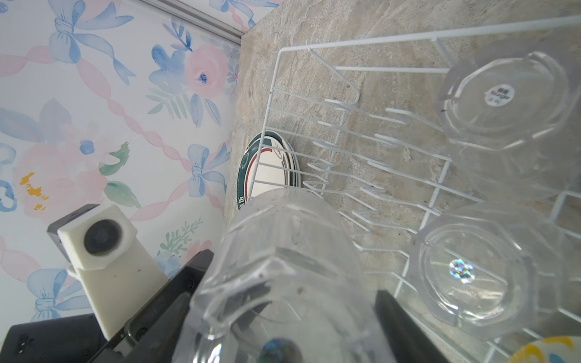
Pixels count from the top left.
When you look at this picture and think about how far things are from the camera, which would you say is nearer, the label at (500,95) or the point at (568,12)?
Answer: The label at (500,95).
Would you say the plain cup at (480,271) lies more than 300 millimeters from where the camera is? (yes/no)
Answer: No.
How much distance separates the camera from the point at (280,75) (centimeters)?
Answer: Approx. 52.1 centimeters.
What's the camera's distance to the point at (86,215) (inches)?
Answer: Approx. 6.2 inches.
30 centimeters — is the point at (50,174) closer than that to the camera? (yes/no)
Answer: No.
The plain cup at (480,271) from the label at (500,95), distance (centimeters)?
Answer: Approx. 9.8 centimeters.
